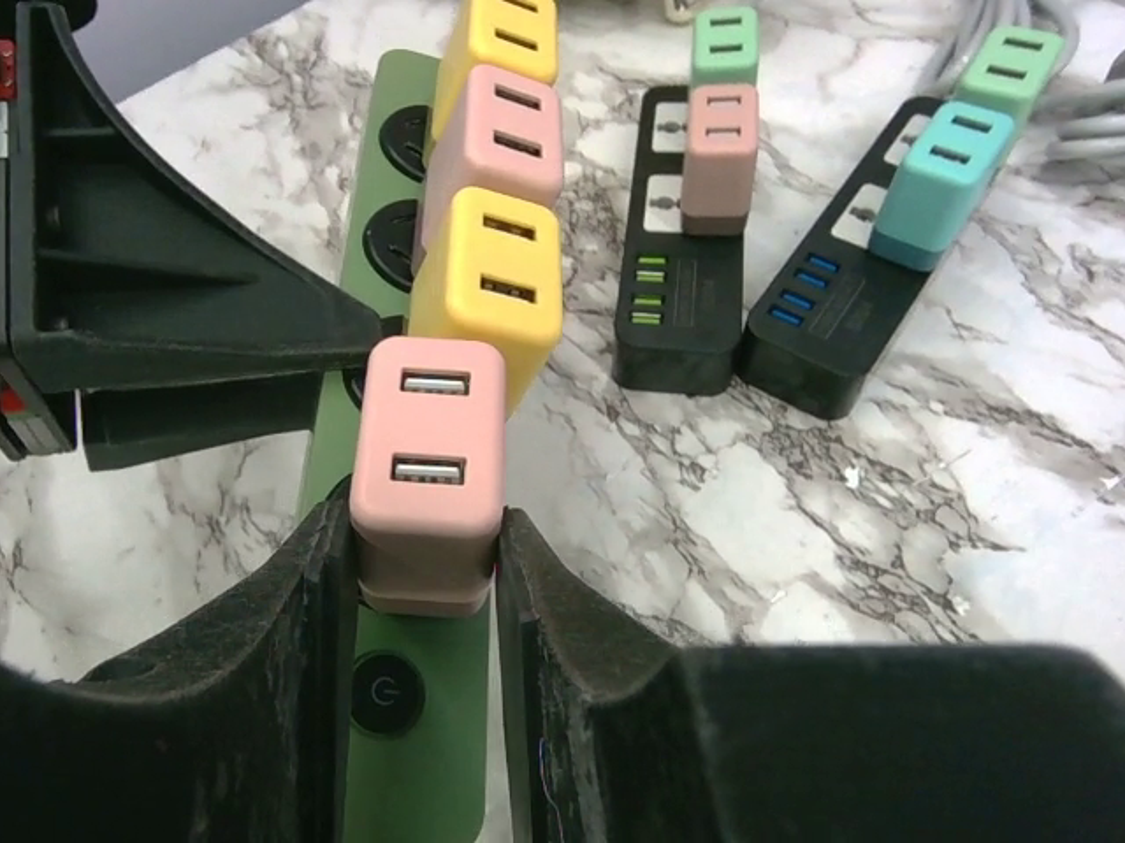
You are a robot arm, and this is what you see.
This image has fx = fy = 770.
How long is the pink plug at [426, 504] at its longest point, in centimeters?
5.2 cm
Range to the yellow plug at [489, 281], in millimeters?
144 mm
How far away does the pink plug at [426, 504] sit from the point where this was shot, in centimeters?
12.2 cm
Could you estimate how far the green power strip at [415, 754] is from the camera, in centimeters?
14.6 cm
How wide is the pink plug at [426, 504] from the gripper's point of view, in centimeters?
2.4 cm
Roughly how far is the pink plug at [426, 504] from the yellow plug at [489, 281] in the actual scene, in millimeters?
47 mm
